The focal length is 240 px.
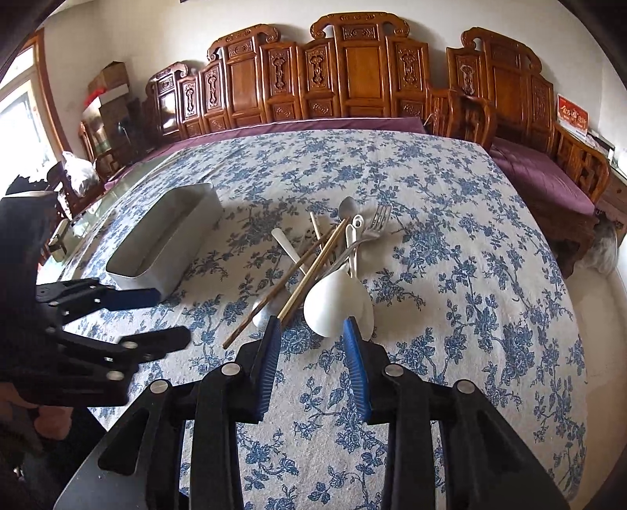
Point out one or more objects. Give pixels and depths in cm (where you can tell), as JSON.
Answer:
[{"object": "white spoon", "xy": [332, 302], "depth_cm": 20.8}, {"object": "empty grey metal box", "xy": [164, 239]}, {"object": "metal fork", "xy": [378, 225], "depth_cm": 31.1}]

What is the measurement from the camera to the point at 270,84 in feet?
3.551

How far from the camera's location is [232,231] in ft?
1.137

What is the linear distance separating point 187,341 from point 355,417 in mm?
140

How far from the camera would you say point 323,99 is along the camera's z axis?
1070mm

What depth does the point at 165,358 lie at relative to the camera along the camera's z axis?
0.709ft

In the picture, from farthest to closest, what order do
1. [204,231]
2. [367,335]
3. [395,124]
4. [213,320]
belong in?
[395,124] → [204,231] → [213,320] → [367,335]

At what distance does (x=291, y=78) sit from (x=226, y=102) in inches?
17.98

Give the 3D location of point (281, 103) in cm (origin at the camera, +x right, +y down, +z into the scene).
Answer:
(-17.1, -91.0, 113.7)

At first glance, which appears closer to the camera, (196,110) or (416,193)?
(416,193)

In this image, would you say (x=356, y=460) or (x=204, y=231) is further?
(x=204, y=231)

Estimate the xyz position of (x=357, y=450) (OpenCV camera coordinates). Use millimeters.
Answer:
(35, 144, 145)

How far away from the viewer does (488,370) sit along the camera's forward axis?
16.4 cm

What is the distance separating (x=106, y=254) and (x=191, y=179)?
28.3 centimetres

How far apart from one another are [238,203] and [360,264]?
247 mm

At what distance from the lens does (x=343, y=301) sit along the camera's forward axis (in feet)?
0.682

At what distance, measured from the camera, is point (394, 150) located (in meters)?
0.481

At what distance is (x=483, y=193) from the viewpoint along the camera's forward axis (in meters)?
0.342
